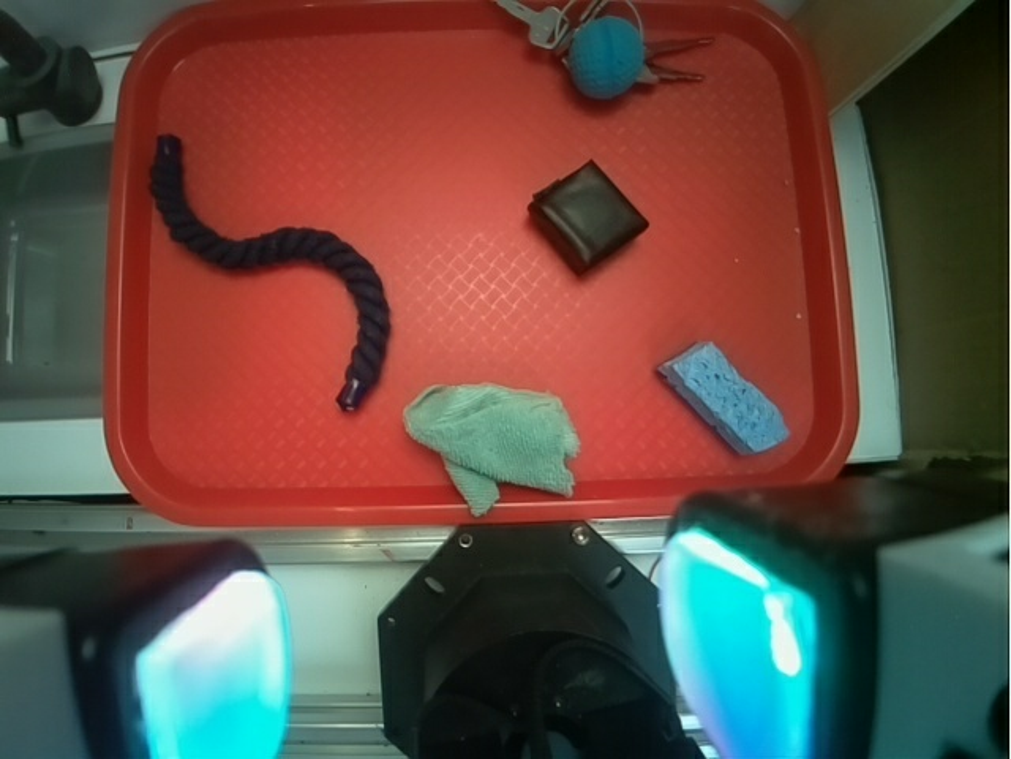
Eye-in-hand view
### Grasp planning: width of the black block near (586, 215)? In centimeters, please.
Roughly 4.4 cm.

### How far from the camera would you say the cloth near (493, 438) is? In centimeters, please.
Roughly 25.4 cm.

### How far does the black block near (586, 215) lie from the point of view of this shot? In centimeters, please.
Roughly 26.5 cm.

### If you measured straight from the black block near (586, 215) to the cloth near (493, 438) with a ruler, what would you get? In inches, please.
Roughly 4.8 in.

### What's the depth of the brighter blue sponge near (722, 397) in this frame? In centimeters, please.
Roughly 26.6 cm.

